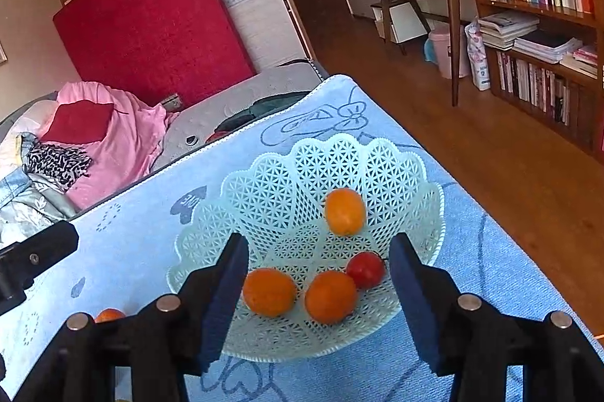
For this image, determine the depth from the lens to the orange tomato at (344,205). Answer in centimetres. Somewhere near 26.0 centimetres.
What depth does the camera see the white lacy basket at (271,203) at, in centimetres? 31.6 centimetres from the camera.
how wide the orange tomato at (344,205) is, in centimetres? Approximately 3.4 centimetres.
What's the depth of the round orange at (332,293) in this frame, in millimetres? The depth is 193 millimetres.
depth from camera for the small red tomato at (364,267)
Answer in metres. 0.215 metres.
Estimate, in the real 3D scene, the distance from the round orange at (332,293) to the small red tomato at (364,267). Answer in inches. Around 1.3 inches, point to point.
